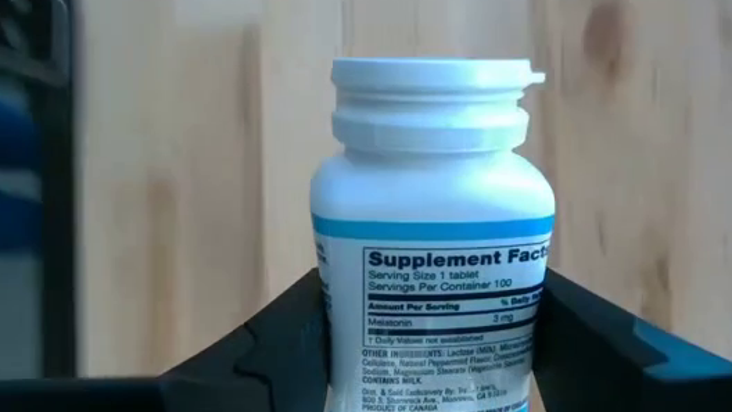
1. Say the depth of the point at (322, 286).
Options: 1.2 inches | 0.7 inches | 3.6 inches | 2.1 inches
3.6 inches
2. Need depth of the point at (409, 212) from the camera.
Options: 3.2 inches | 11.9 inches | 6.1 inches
3.2 inches
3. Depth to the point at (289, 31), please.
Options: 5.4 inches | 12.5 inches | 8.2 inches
8.2 inches
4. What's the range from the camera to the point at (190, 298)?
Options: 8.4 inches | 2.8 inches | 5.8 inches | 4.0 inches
8.4 inches
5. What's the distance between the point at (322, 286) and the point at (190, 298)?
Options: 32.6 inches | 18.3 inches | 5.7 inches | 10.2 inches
5.7 inches
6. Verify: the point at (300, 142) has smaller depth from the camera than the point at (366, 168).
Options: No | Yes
No
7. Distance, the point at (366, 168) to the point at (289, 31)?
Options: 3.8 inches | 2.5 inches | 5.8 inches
5.8 inches
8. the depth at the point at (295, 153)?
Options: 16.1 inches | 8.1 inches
8.1 inches
